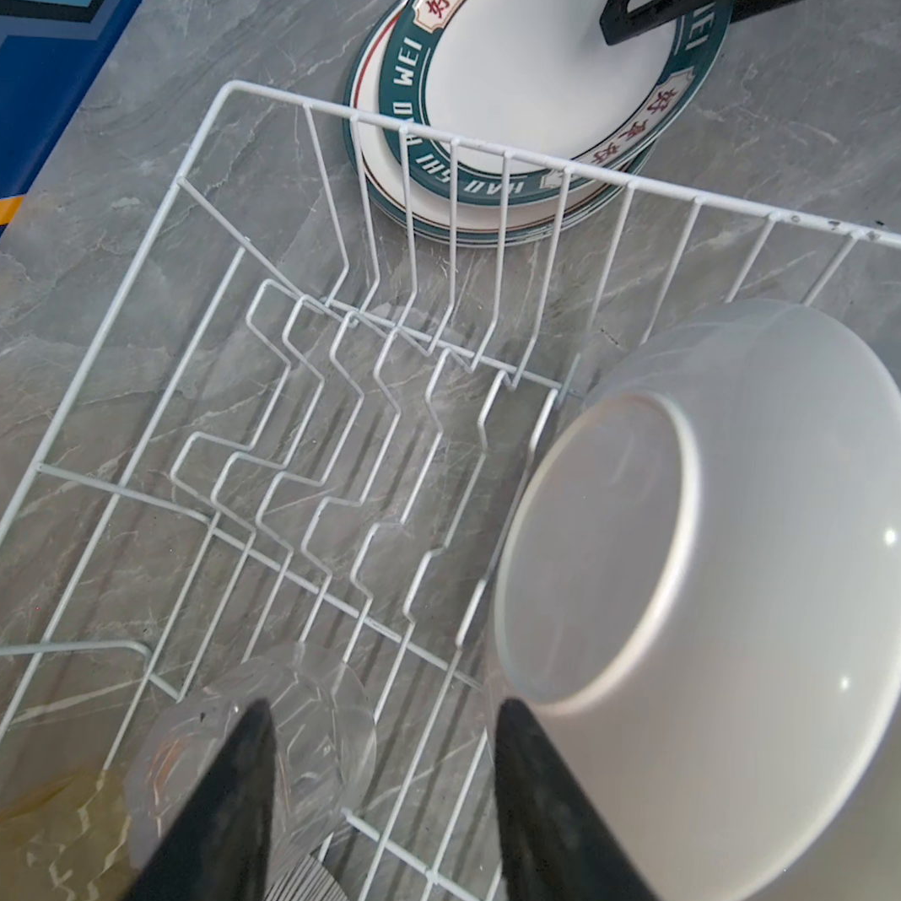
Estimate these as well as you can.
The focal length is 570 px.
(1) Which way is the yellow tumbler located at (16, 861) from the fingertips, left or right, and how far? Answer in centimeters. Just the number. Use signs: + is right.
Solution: -16
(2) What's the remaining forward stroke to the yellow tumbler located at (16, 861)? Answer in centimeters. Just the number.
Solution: 8
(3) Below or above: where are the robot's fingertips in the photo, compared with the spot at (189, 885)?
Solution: above
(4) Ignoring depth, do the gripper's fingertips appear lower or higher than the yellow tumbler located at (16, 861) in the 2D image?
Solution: higher
